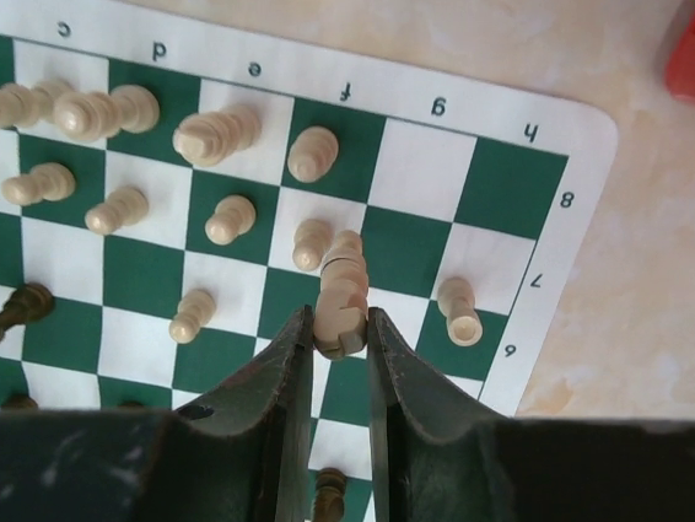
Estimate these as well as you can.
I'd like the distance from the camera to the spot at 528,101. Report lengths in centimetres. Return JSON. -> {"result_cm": 18.4}
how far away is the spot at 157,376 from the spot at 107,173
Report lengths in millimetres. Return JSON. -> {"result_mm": 101}
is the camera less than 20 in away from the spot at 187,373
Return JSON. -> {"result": true}
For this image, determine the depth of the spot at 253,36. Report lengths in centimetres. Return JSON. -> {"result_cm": 18.1}
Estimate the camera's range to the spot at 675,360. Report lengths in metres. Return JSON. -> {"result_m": 0.224}
